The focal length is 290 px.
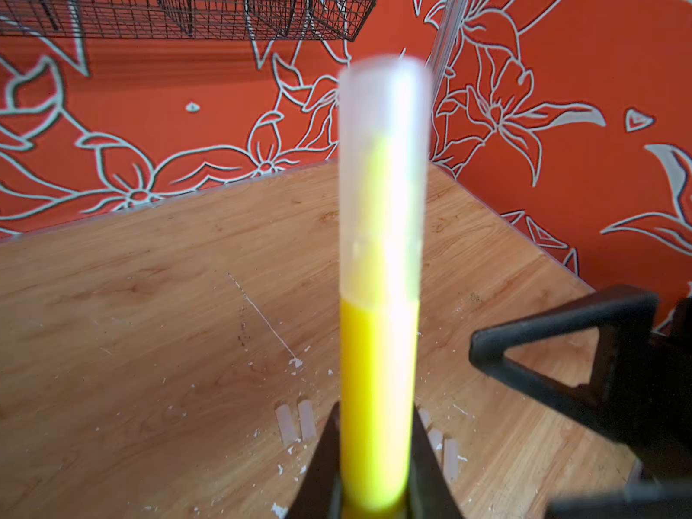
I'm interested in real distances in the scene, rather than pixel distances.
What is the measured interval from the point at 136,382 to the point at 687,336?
466 millimetres

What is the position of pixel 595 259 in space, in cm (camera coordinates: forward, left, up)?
(59.2, -54.4, -0.1)

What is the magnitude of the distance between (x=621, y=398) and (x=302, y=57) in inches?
24.56

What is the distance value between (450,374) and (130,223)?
546mm

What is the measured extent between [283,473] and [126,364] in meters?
0.221

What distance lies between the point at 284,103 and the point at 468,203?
45.4 cm

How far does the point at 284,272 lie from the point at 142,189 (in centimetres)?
29.8

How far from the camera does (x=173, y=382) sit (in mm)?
361

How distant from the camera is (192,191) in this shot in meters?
0.590

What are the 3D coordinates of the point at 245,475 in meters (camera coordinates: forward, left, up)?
(0.314, 0.101, -0.206)

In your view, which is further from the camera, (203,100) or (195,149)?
(195,149)

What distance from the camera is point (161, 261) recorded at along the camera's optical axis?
1.523 feet

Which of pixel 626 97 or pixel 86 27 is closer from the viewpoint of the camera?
pixel 86 27

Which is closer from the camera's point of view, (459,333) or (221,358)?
(221,358)

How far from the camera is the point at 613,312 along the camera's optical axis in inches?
4.64

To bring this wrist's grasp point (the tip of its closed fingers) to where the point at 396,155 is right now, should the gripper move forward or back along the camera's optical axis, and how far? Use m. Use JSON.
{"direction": "back", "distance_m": 0.053}

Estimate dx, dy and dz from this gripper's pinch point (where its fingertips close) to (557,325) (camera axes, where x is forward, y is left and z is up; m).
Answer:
(0.026, -0.086, 0.021)

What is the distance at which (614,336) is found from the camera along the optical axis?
0.122 meters

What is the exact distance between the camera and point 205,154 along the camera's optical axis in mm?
562

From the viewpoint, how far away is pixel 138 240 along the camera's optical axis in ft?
1.580

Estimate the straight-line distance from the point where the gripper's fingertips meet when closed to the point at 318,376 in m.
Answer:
0.305

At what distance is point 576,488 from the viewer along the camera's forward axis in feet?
1.098

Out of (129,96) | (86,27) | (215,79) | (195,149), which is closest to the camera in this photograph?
(86,27)

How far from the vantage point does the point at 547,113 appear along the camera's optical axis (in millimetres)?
571

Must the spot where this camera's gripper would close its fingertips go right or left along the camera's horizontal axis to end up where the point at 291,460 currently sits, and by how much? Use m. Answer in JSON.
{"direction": "left", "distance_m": 0.064}

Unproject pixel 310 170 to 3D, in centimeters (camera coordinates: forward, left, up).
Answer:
(66.2, 7.7, 18.9)

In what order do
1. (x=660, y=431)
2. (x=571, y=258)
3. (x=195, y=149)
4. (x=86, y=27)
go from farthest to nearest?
(x=571, y=258) > (x=195, y=149) > (x=86, y=27) > (x=660, y=431)
